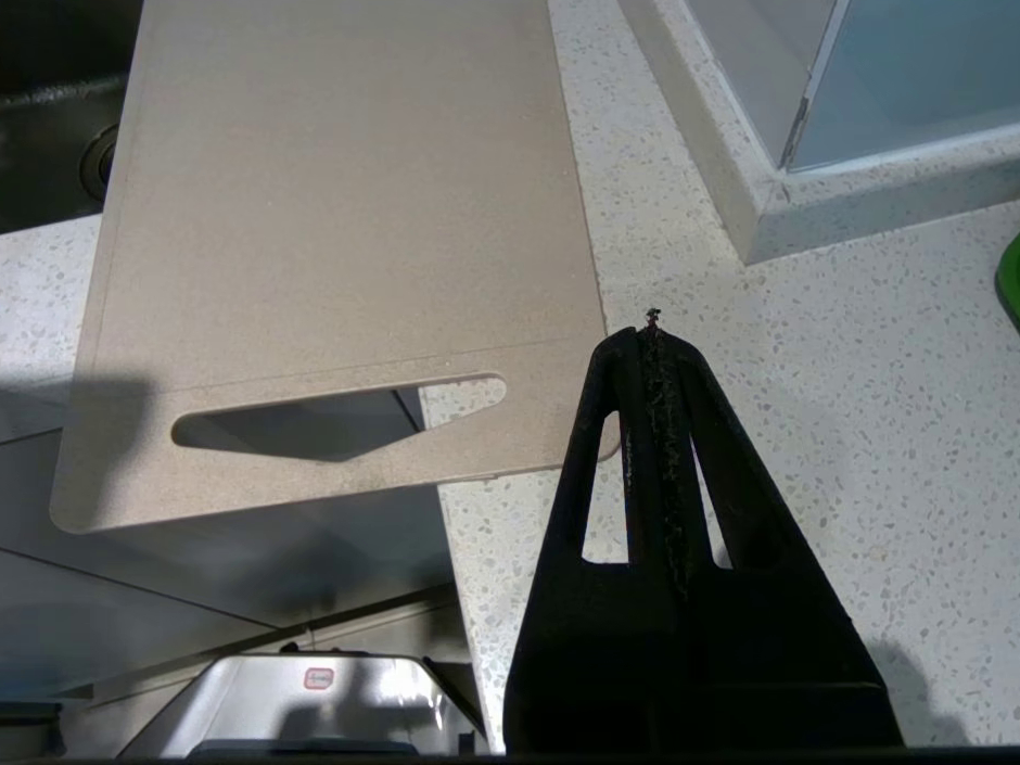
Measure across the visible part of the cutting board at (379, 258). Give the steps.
True span ≈ 25.3 cm
Edges: (96, 258), (593, 258)
Span in pixels = 593 − 96 = 497 px
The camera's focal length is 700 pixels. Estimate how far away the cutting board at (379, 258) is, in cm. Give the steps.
Depth = focal length × true span / span in pixels = 700 × 25.3 / 497 = 35.6 cm
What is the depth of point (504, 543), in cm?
29.5
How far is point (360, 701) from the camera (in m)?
0.86
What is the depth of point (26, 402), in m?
0.33
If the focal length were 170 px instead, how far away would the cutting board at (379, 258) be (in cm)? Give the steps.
Depth = focal length × true span / span in pixels = 170 × 25.3 / 497 = 8.7 cm
